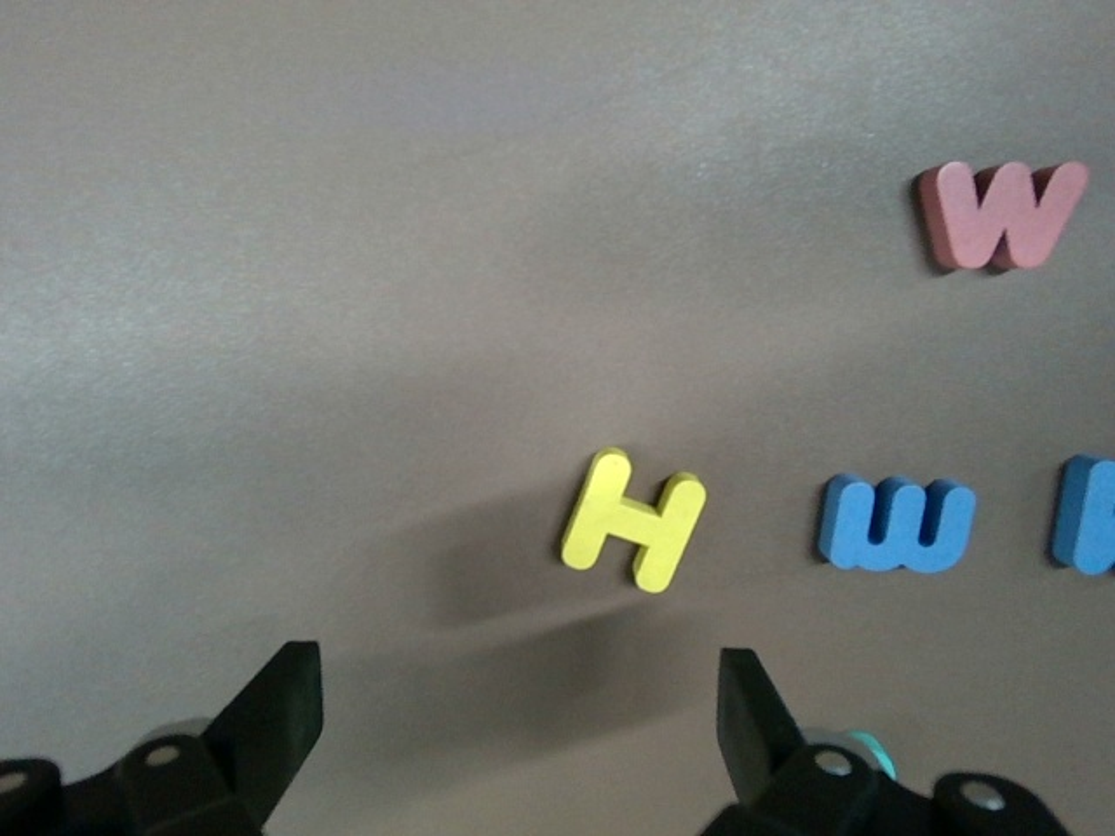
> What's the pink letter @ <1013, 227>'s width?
0.024 meters
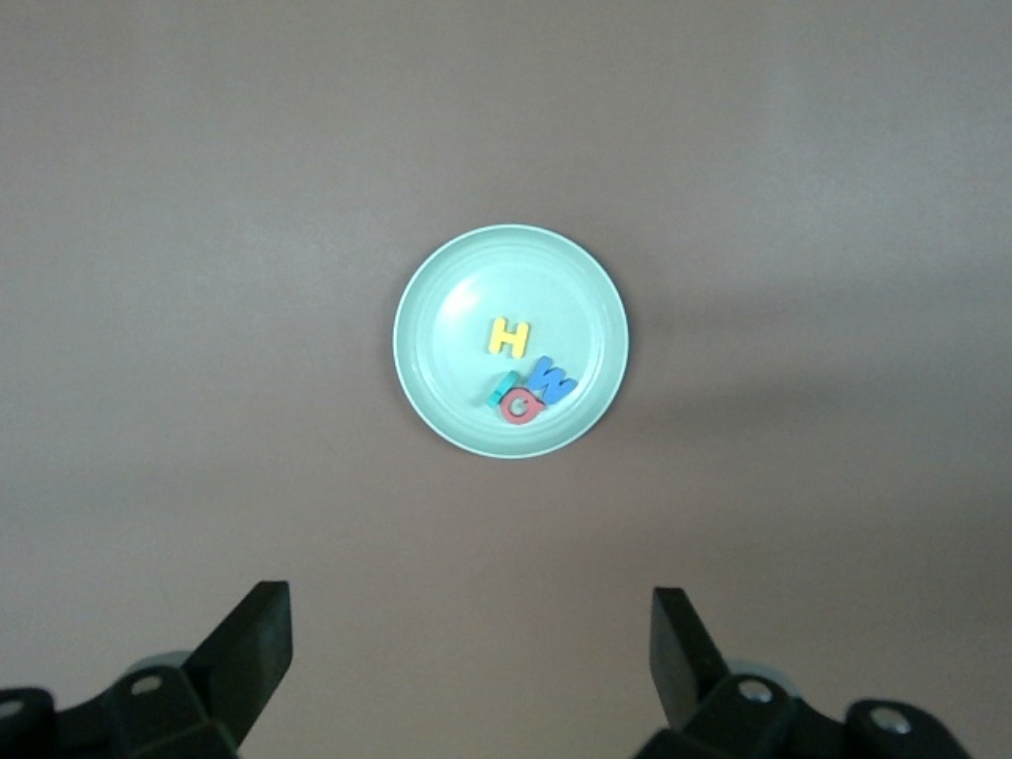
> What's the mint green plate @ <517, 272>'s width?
0.199 meters
